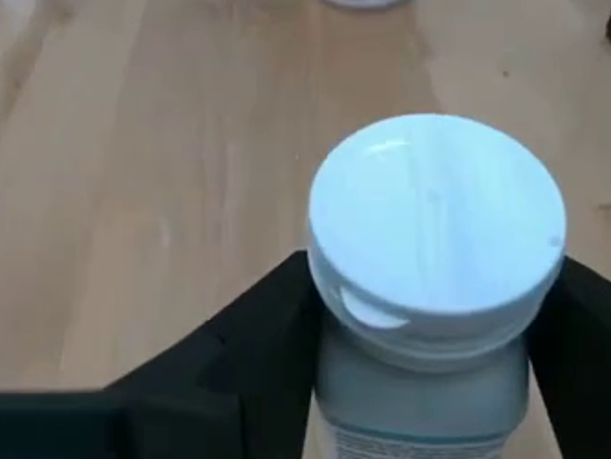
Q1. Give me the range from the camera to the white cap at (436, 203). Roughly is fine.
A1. The white cap at (436, 203) lies at roughly 9 centimeters from the camera.

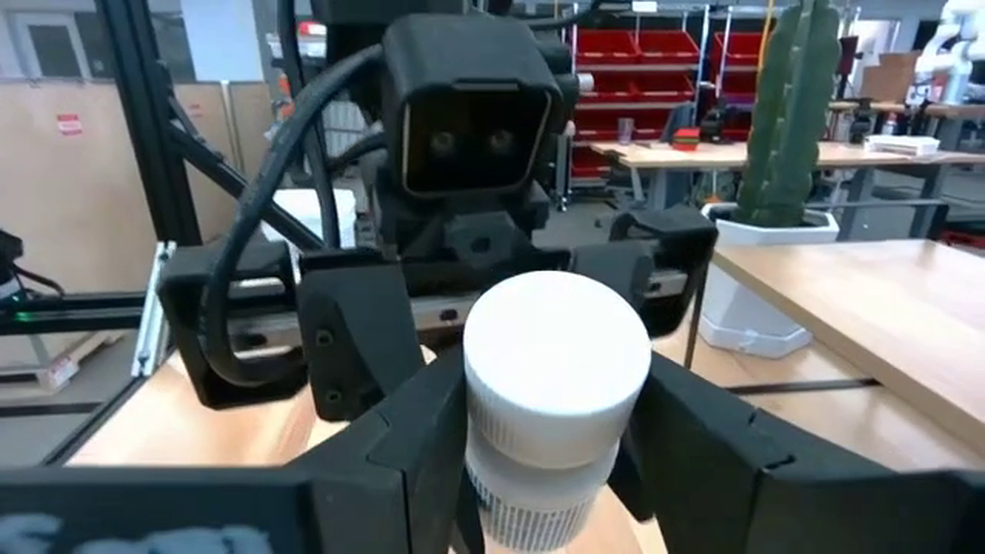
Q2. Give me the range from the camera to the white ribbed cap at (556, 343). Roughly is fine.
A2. The white ribbed cap at (556, 343) lies at roughly 9 centimeters from the camera.

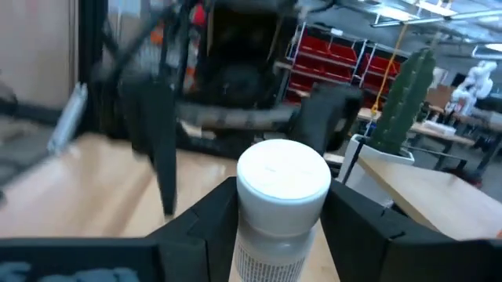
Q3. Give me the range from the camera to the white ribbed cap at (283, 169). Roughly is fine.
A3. The white ribbed cap at (283, 169) lies at roughly 9 centimeters from the camera.

